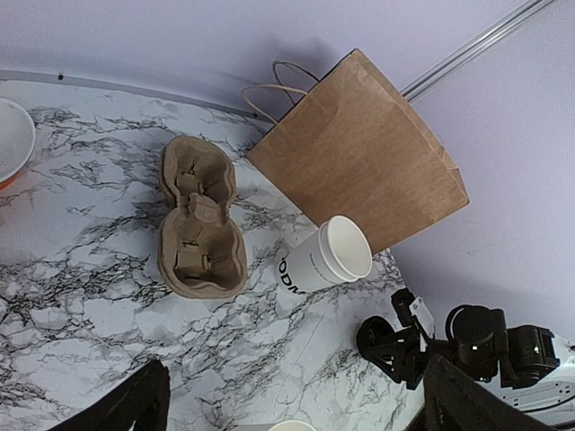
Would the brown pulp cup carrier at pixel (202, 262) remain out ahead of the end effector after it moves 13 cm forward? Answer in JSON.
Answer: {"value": true}
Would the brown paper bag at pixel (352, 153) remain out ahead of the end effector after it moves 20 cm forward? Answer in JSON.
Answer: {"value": true}
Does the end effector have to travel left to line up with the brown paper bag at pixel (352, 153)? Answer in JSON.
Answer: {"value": false}
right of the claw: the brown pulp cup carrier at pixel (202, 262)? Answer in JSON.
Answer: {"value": false}
